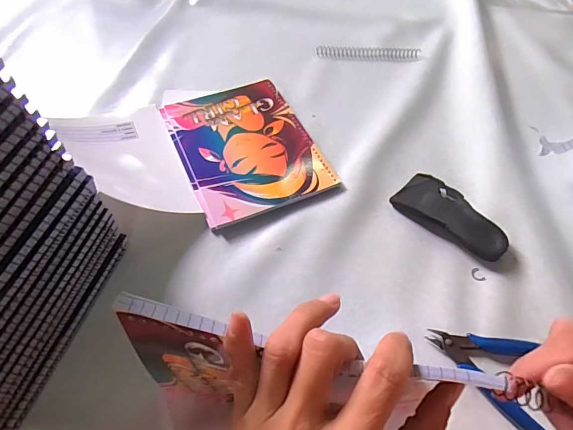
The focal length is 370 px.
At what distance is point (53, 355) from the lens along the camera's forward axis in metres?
0.30

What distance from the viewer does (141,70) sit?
20.84 inches

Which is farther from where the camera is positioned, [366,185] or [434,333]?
[366,185]

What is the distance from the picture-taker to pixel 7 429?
276mm

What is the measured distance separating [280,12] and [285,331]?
0.58 metres

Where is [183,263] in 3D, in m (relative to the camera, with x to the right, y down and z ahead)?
(-0.102, 0.047, 0.369)

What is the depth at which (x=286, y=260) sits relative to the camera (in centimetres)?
36.8

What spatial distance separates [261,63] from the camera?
1.805 feet

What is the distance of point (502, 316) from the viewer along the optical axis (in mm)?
349

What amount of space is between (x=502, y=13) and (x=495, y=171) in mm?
380

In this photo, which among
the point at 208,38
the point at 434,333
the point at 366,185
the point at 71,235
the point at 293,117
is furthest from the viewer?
the point at 208,38

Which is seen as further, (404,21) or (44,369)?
(404,21)

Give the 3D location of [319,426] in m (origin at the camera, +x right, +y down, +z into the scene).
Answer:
(0.014, 0.092, 0.162)

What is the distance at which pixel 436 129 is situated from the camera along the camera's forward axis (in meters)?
0.48

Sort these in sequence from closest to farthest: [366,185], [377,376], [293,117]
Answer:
[377,376]
[366,185]
[293,117]

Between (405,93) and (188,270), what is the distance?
0.38m

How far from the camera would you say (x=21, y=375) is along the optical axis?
0.27 metres

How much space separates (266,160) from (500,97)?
34.7 cm

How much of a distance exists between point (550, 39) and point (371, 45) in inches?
11.85

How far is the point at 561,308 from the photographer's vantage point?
35.0 cm

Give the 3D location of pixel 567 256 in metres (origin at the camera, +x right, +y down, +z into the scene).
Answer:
(0.289, 0.042, 0.385)

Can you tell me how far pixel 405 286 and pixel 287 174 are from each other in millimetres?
171
